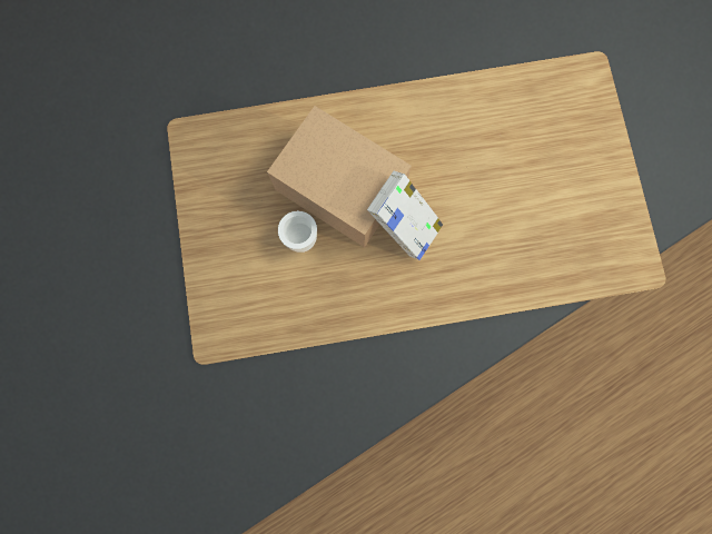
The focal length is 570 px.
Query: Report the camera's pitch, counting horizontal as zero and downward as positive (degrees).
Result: around 80 deg
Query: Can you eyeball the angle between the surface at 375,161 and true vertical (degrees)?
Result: around 90 deg
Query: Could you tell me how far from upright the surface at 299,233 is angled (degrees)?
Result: around 90 deg
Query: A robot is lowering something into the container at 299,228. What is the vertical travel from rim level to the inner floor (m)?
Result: around 0.02 m
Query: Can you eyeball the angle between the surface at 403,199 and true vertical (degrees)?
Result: around 37 deg
